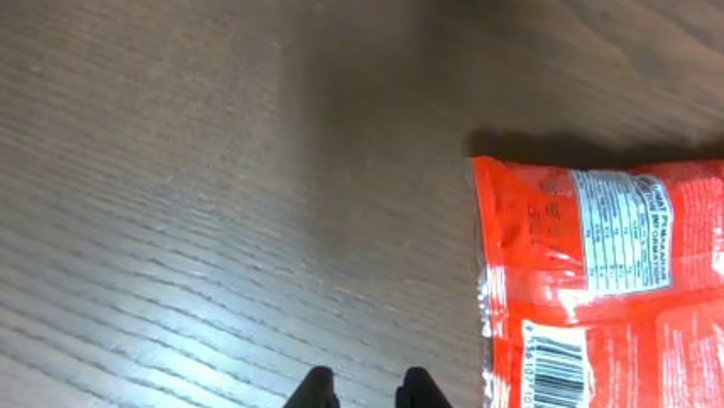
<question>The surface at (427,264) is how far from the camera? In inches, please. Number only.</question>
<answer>8.0</answer>
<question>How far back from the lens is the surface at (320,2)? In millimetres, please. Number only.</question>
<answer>196</answer>
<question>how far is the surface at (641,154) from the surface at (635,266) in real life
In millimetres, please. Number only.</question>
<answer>52</answer>
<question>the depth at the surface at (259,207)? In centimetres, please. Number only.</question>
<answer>19.7</answer>
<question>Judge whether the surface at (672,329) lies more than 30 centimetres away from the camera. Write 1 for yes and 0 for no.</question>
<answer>0</answer>
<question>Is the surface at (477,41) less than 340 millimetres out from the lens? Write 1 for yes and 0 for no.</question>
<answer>1</answer>
